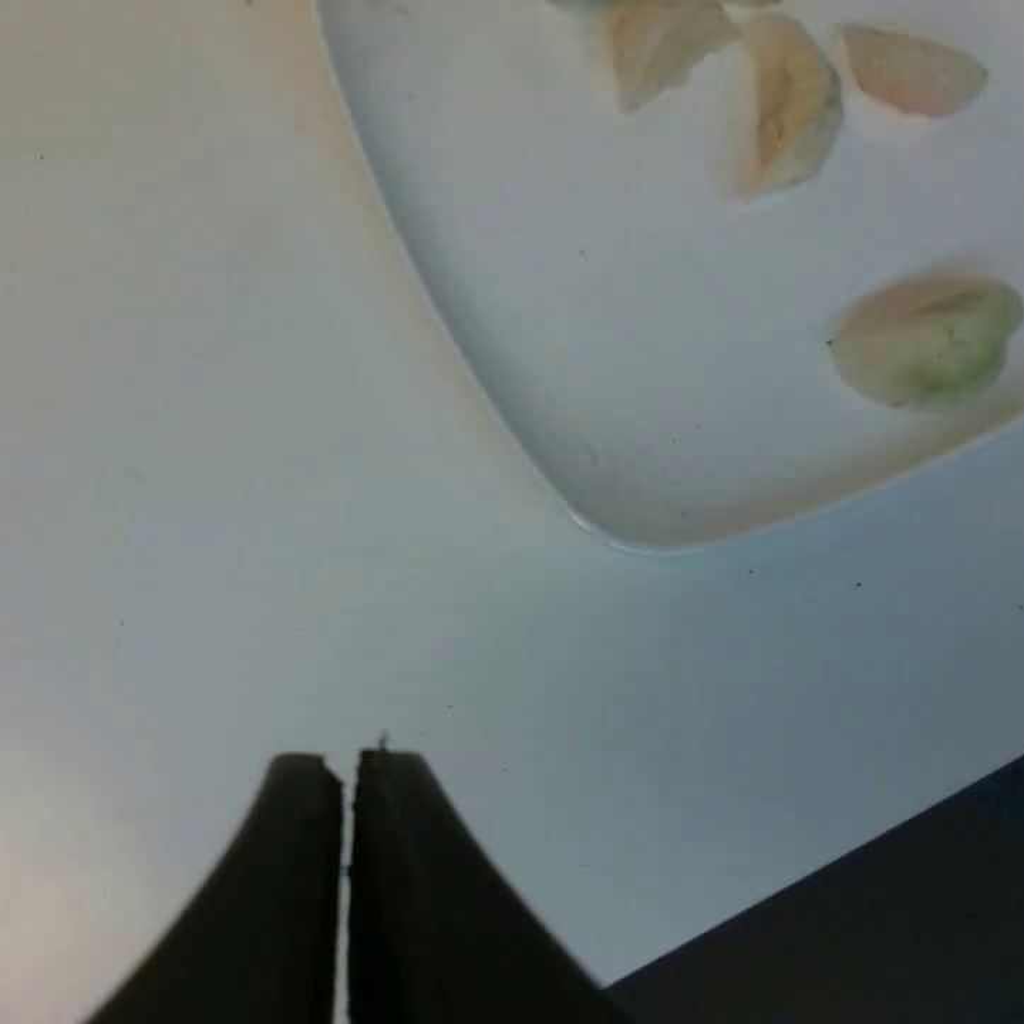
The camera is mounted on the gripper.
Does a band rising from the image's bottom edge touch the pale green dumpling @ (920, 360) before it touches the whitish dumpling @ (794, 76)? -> yes
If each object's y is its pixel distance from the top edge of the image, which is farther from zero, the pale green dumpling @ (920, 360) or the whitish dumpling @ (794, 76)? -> the pale green dumpling
